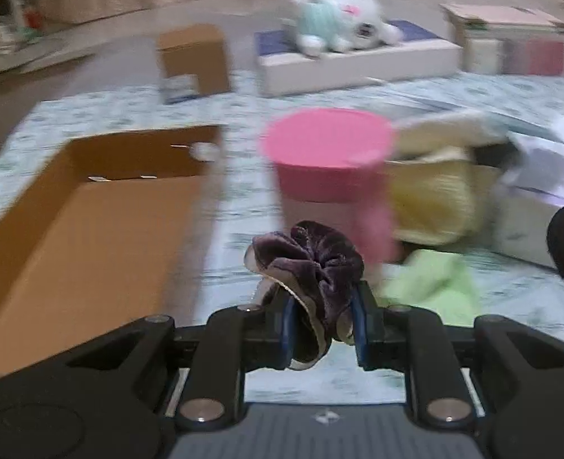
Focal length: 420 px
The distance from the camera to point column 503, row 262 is 33.3 cm.
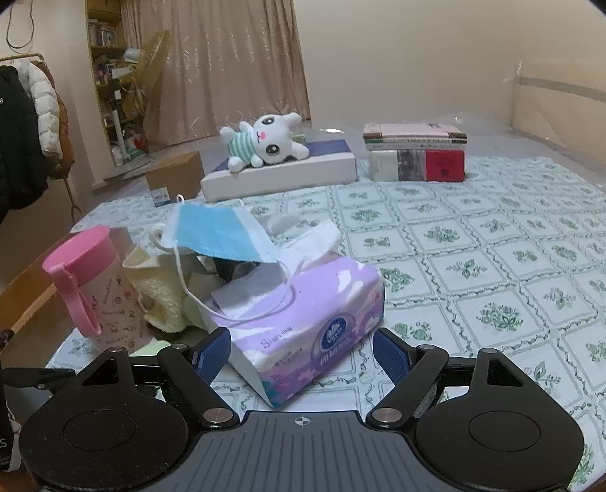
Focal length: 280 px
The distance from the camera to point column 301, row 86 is 187.9 cm.
